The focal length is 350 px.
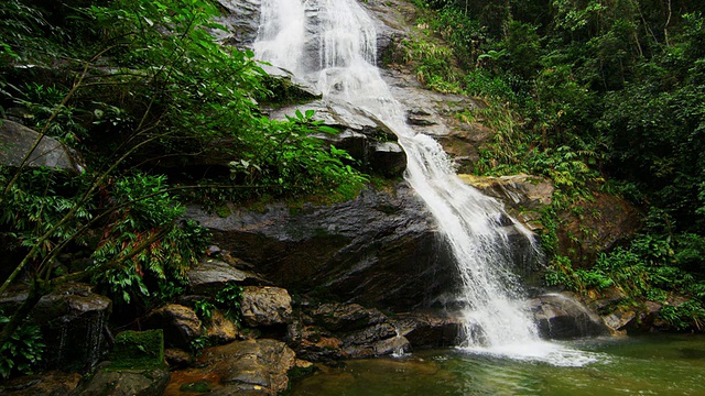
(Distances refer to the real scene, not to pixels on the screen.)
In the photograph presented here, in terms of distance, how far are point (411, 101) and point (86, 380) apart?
499 inches

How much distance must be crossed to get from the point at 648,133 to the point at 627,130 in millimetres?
595

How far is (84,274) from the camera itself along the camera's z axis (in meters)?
2.12

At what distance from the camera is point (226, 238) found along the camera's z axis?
19.9 ft

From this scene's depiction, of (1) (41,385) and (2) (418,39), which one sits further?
(2) (418,39)

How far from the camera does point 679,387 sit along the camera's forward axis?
491 centimetres

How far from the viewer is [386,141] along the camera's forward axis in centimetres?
868

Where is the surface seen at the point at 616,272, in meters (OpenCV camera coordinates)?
(7.44, 2.10, 9.93)

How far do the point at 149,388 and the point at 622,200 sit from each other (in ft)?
46.4

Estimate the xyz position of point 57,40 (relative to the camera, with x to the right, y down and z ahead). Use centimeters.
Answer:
(-380, -204, 455)

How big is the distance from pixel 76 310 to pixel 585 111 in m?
16.1

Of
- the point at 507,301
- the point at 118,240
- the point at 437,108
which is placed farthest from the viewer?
the point at 437,108

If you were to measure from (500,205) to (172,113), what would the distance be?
9.52 m

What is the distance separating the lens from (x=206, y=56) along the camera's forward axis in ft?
8.54

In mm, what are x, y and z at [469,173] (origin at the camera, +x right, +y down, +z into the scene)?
(4006, -846, 12031)

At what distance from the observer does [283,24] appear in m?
16.1

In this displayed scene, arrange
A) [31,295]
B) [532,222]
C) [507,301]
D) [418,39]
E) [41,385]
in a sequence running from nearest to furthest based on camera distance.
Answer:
[31,295] → [41,385] → [507,301] → [532,222] → [418,39]

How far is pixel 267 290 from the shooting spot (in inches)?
228

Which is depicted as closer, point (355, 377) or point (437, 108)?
point (355, 377)

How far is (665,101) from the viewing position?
37.4 feet

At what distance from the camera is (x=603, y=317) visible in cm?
870

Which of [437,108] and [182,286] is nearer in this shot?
[182,286]

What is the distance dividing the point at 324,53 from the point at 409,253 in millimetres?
10793
